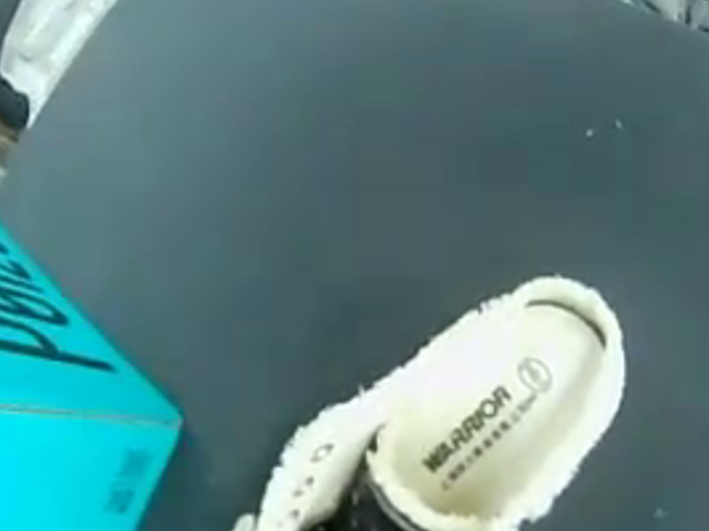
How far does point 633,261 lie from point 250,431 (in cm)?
22.9

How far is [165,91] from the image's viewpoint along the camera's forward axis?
17.57 inches

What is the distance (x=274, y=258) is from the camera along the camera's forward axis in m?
0.341

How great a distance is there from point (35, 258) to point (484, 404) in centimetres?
42.5

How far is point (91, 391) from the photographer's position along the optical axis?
0.286 m

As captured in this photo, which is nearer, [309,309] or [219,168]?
[309,309]

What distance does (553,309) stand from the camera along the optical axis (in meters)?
0.226

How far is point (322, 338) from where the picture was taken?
31.0 centimetres

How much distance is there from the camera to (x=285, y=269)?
33.5 centimetres

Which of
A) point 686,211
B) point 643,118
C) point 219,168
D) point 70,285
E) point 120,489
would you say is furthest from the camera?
point 70,285

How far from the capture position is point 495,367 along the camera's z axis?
0.233m

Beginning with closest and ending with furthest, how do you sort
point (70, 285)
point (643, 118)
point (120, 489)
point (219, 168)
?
point (643, 118) → point (120, 489) → point (219, 168) → point (70, 285)

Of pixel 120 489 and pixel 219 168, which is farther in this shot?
pixel 219 168

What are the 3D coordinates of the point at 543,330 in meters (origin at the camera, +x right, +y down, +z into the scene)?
(0.080, 0.026, 0.229)

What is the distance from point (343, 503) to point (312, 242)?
165mm

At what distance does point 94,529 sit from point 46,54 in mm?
2564

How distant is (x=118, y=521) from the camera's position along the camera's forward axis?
307 millimetres

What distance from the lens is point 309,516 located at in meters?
0.202

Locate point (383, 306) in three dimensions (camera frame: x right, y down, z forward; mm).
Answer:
(16, 22, 302)

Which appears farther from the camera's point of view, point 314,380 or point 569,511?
point 314,380

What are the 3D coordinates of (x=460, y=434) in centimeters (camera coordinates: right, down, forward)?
(4.7, 7.3, 23.5)

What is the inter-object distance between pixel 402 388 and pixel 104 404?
0.175 m

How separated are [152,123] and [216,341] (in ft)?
0.696
